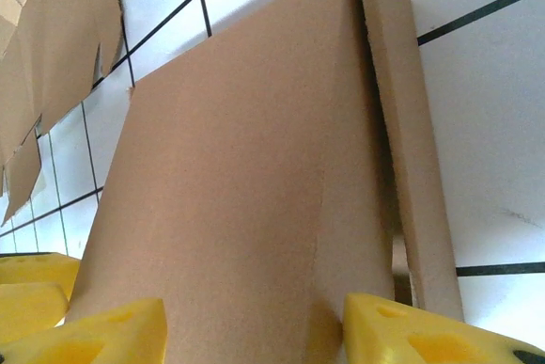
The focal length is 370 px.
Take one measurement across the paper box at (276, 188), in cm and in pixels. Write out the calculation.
Real size ≈ 16.9 cm
Endpoints: (95, 218), (436, 162)
Size in the image = √((436 − 95)² + (218 − 162)²) = 346 px
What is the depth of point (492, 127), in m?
0.14
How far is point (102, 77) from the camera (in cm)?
35.2
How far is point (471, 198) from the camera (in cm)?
15.1
